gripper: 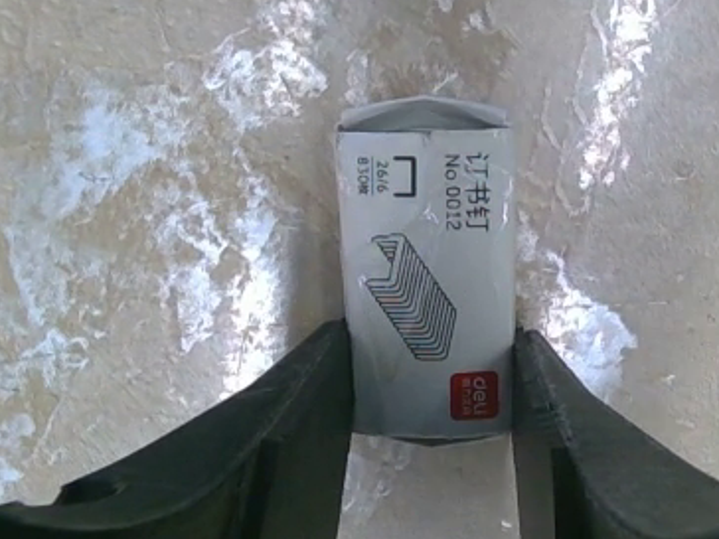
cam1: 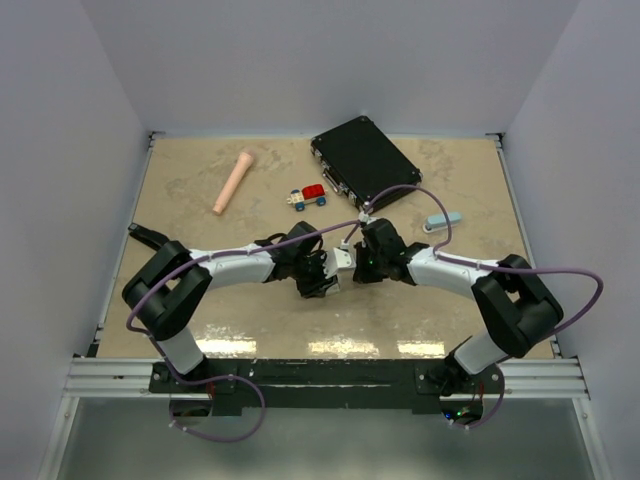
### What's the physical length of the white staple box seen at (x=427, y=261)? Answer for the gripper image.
2.4 inches

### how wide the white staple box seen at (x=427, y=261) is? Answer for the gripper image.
1.1 inches

